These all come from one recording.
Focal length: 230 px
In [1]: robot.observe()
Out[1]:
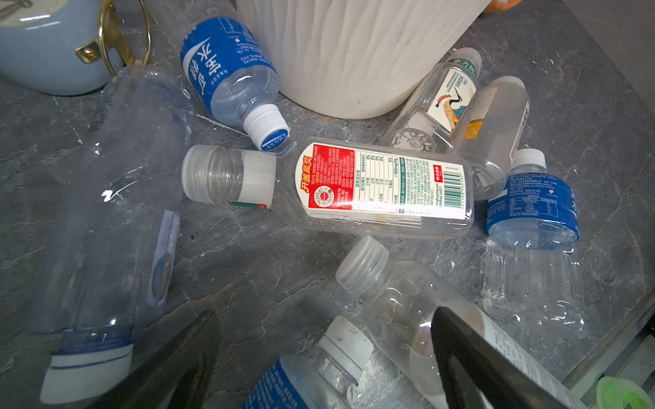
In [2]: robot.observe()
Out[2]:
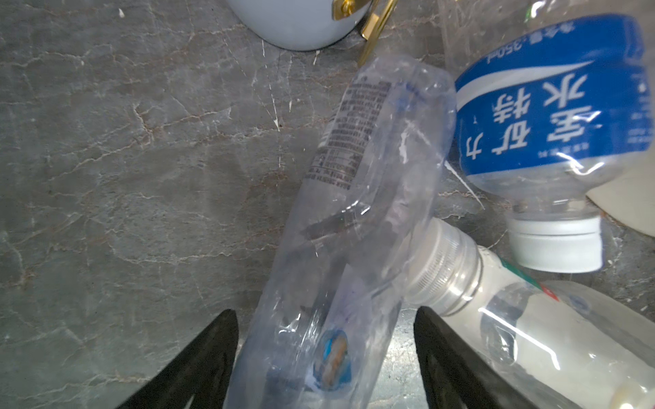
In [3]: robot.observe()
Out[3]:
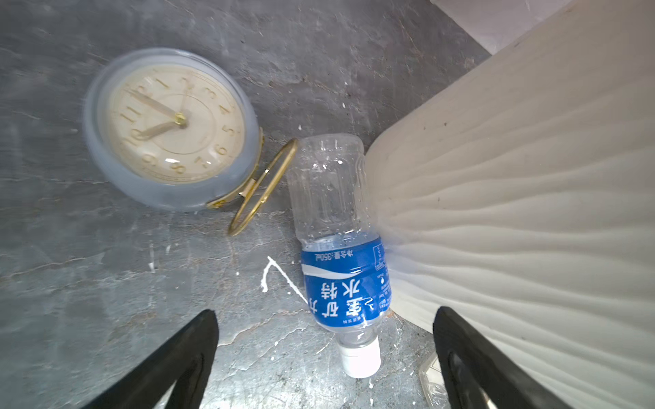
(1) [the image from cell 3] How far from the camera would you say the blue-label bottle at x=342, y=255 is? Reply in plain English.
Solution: Approximately 5.8 inches.
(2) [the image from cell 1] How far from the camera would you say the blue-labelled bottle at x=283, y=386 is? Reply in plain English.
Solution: 4.7 inches, roughly.
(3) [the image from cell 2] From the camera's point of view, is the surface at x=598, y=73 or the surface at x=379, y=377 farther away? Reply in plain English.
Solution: The surface at x=379, y=377 is further.
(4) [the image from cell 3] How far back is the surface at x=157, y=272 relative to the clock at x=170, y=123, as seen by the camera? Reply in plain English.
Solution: by 0.9 inches
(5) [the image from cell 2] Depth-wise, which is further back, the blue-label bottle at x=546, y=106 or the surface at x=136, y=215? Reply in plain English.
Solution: The surface at x=136, y=215 is the farther one.
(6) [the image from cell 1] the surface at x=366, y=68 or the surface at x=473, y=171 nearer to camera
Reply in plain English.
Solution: The surface at x=366, y=68 is nearer.
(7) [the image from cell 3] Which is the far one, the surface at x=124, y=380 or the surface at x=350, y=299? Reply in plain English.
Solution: The surface at x=350, y=299 is farther.
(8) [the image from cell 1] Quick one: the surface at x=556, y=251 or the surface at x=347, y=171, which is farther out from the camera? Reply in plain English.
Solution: I think the surface at x=556, y=251.
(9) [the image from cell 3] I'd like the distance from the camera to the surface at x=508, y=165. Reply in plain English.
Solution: 4.0 inches or so.
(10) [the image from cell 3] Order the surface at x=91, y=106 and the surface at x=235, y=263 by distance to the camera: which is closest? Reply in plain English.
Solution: Closer: the surface at x=91, y=106
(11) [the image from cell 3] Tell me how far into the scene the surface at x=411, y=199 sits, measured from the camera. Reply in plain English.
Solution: Maybe 6.1 inches.
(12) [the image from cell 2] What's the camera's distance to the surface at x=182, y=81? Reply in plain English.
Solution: The depth is 5.0 inches.
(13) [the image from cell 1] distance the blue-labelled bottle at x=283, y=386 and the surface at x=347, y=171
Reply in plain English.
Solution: I'd say 4.7 inches.
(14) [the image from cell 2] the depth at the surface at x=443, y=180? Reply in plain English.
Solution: Roughly 5.4 inches.
